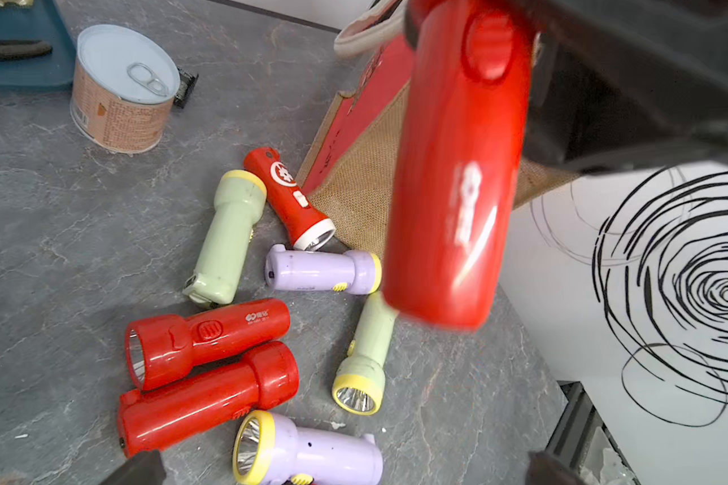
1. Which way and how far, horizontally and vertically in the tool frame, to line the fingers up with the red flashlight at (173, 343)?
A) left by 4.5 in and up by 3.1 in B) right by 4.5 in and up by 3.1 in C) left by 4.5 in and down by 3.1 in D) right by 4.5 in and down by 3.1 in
C
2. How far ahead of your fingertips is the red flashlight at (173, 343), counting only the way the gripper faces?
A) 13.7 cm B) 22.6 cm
A
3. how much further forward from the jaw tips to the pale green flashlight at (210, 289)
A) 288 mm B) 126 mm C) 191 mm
C
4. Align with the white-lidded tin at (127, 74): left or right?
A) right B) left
B
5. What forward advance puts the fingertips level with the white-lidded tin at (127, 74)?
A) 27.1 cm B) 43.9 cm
A
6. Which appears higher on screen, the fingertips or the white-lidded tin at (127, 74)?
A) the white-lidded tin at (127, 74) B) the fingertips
A
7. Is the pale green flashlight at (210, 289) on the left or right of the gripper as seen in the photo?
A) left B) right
A
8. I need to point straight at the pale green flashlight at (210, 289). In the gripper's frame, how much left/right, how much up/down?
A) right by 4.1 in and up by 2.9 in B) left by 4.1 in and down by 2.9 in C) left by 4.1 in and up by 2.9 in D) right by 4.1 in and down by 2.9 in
B
